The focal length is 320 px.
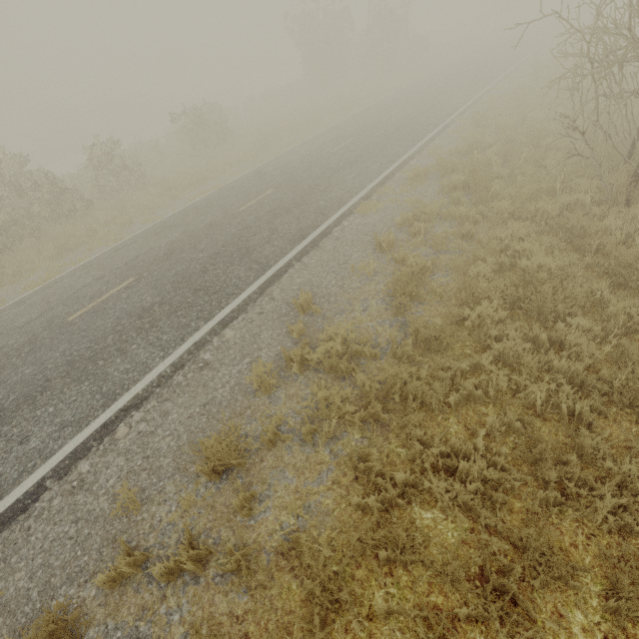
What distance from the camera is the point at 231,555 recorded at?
3.39 m

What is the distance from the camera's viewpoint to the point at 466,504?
11.0ft

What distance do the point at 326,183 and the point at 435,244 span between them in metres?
5.72

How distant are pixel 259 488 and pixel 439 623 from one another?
2.17 meters

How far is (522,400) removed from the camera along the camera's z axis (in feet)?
13.8

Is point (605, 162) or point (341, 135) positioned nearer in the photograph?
point (605, 162)

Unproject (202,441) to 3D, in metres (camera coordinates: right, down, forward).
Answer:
(-1.48, 1.54, 4.04)

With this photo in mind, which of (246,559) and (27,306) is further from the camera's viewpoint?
(27,306)

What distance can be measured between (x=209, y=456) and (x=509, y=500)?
3.40 meters

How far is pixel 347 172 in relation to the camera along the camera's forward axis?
11500 mm

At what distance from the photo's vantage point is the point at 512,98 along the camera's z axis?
13.8 metres

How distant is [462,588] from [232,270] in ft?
22.9

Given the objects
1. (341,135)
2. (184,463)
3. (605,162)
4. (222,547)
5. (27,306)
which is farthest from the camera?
(341,135)

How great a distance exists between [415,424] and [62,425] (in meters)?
5.42

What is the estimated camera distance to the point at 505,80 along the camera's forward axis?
18.4 m

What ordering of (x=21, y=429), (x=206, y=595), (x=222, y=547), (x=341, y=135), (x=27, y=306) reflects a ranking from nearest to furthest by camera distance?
(x=206, y=595) → (x=222, y=547) → (x=21, y=429) → (x=27, y=306) → (x=341, y=135)

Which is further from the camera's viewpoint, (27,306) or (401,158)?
(401,158)

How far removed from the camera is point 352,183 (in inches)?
418

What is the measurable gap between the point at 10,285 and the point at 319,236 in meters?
10.9

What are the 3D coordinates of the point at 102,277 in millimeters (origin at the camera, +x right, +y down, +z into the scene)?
(-6122, -1196, 9008)

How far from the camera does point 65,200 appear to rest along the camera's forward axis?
14711 millimetres

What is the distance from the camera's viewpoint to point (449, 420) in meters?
4.20
